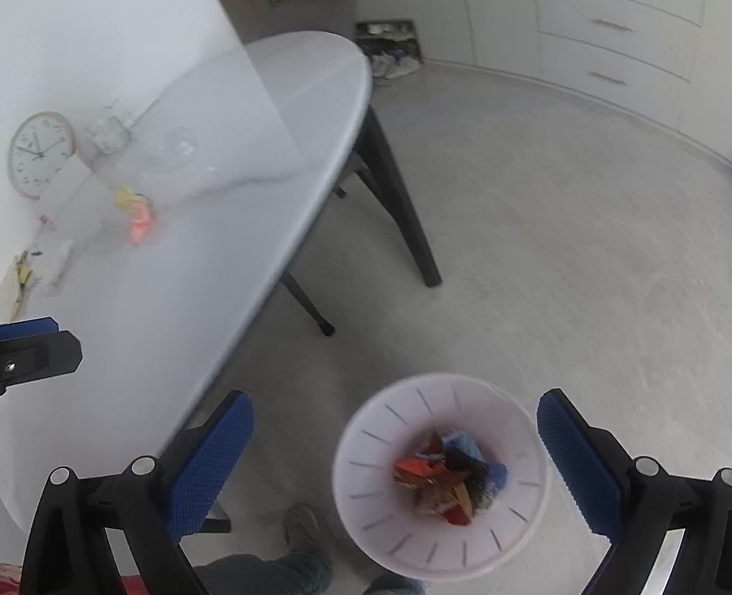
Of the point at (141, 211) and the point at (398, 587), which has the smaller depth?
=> The point at (141, 211).
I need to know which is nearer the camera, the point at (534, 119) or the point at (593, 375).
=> The point at (593, 375).
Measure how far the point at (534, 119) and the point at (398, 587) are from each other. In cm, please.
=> 176.8cm.
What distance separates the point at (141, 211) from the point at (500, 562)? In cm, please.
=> 56.6cm.
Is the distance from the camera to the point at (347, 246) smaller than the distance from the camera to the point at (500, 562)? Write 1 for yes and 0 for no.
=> 0
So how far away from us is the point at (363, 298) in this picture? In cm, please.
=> 111.0cm.
